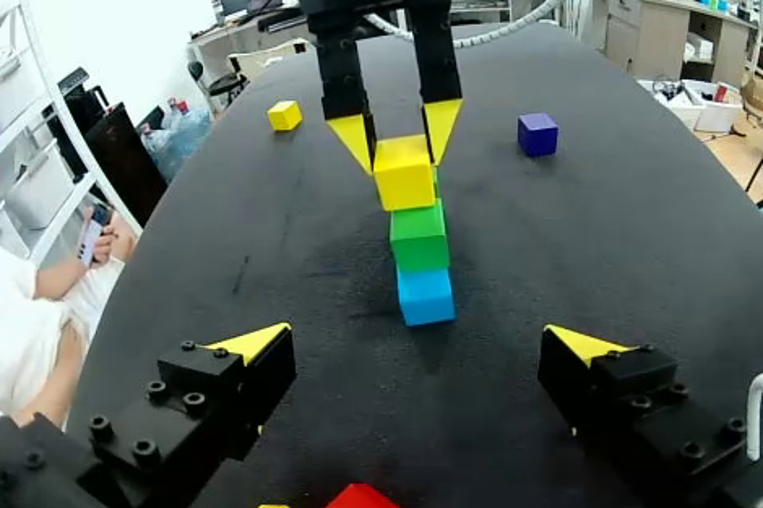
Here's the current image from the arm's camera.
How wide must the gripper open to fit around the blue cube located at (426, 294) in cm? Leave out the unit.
3.0
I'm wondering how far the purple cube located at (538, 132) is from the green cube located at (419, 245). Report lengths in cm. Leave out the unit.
18.1
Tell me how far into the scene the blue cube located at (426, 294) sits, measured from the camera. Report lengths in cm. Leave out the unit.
19.0
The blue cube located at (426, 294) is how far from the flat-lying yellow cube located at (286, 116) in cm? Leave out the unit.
33.2
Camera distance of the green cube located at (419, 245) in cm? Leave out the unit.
18.6
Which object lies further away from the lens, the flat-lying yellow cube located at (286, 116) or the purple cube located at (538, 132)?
flat-lying yellow cube
